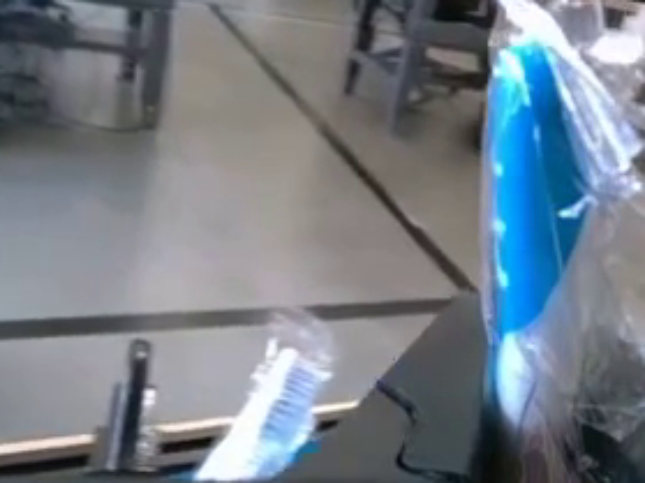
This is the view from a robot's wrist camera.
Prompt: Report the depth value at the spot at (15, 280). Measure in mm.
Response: 1975 millimeters

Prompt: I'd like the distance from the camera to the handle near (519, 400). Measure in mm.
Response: 76 millimeters

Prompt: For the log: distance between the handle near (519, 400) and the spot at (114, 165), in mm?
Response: 2745 millimeters

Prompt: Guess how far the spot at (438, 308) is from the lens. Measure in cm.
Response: 227.2 centimeters

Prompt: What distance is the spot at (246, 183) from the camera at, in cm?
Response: 280.6 centimeters

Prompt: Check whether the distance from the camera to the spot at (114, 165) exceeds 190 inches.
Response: Nope

